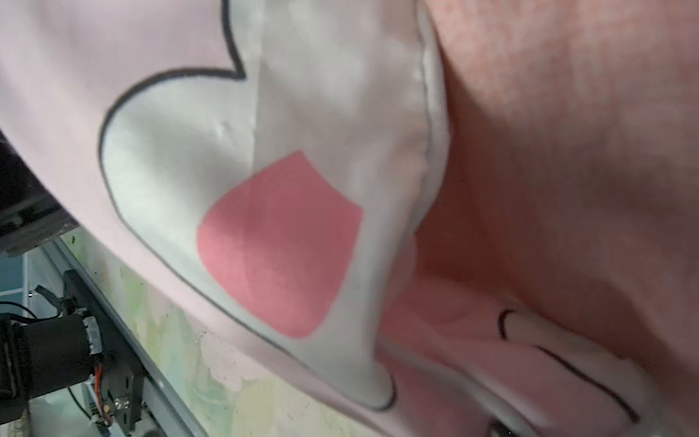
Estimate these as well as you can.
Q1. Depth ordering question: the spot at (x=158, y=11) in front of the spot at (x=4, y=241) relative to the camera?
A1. yes

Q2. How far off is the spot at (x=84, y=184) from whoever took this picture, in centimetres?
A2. 7.2 cm

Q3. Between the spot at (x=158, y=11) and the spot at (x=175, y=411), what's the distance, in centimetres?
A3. 32.9 cm

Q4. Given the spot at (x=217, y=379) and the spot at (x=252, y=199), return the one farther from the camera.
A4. the spot at (x=217, y=379)

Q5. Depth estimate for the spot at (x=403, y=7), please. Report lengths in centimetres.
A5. 7.0 cm

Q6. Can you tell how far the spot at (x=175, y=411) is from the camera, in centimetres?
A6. 32.9 cm

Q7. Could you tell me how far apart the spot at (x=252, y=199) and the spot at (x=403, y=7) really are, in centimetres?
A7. 3.8 cm

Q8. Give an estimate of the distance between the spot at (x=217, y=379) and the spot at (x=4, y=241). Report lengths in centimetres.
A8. 18.2 cm

